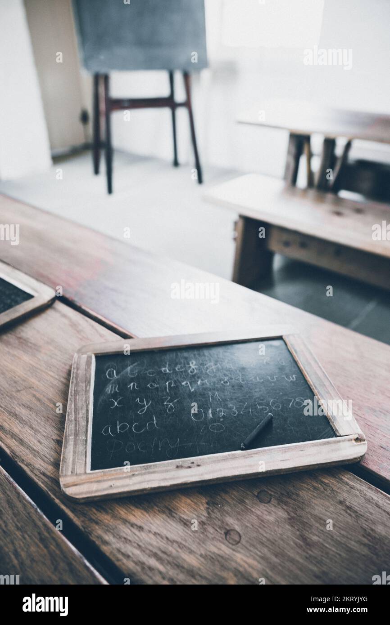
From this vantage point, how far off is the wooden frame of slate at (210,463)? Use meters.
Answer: 0.46 m
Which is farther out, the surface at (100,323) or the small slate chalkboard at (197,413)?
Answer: The surface at (100,323)
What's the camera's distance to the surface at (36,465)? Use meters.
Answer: 0.47 m
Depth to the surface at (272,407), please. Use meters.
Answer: 0.50 m
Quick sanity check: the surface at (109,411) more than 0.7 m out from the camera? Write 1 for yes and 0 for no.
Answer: 0
